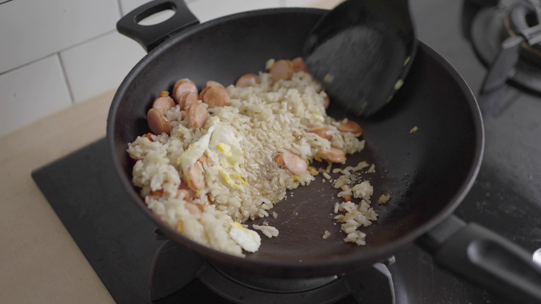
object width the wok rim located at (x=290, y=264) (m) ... 0.259
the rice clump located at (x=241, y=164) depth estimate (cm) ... 56.3
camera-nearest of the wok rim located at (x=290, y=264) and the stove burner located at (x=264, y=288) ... wok rim
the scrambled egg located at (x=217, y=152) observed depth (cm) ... 54.4
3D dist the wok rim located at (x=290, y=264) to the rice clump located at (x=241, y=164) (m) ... 0.162
